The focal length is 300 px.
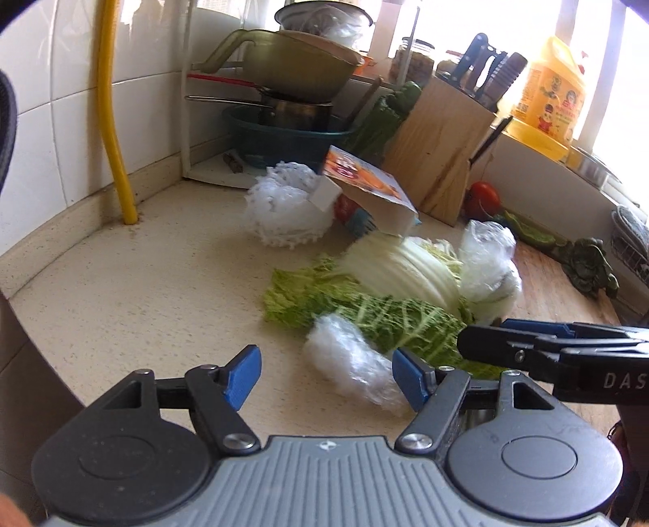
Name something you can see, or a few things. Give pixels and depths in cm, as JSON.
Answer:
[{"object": "teal basin", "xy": [280, 136], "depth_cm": 36.4}, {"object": "white rack", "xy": [184, 128], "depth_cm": 34.0}, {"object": "yellow jug", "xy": [548, 89], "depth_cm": 31.7}, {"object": "yellow pipe", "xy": [108, 123], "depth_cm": 22.5}, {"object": "tabletop", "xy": [142, 292], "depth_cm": 23.0}, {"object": "steel pot", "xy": [296, 112], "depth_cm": 38.6}]

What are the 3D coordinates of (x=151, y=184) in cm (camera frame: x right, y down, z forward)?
(-23.0, -13.1, 33.8)

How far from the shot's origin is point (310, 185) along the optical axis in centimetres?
30.0

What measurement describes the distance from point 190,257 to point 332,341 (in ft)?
0.567

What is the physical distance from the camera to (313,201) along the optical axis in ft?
0.806

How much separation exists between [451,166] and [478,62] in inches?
6.70

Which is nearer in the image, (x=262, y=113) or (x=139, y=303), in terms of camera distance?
(x=139, y=303)

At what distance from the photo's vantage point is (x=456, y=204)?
0.412 metres

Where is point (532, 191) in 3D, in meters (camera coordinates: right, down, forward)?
(0.371, -0.168, 0.439)

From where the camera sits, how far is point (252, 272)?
10.92 inches

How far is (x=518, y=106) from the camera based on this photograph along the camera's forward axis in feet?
1.242

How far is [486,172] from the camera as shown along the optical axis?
0.457m

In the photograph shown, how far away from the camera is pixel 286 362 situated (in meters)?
0.213

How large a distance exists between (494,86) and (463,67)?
0.061 meters

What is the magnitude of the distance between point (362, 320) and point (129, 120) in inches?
13.44

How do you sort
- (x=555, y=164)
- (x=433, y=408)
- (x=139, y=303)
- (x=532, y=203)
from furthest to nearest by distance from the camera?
(x=532, y=203) > (x=555, y=164) > (x=139, y=303) > (x=433, y=408)

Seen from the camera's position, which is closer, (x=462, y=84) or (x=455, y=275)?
(x=455, y=275)

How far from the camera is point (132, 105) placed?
25.5cm
